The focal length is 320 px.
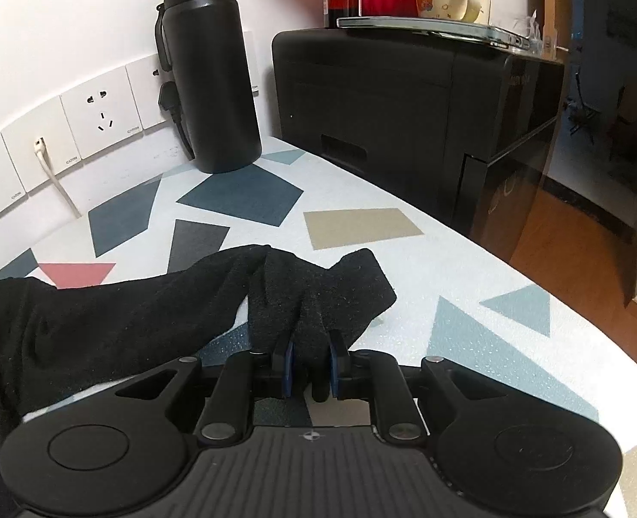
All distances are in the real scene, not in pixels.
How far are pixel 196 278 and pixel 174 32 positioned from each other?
0.817 feet

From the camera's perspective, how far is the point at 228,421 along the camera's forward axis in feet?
0.194

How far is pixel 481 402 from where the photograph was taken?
63 millimetres

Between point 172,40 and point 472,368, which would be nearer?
point 472,368

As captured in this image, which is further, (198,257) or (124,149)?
(124,149)

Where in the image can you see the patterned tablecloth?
(361, 227)

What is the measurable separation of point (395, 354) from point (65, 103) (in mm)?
394

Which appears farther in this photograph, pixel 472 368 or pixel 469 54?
pixel 469 54

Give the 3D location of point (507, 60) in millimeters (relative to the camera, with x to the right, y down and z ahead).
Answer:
(137, -145, 168)

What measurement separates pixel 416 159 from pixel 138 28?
13.16 inches

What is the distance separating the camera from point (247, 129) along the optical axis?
12.58 inches

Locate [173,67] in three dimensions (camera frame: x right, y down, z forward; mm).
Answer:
(-147, -199, 261)

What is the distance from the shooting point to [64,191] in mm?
283

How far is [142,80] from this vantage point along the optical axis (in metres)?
0.282

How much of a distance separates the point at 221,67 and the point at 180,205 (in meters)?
0.144

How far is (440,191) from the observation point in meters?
0.259

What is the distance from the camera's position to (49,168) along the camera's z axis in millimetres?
256

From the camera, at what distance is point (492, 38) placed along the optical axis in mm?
158
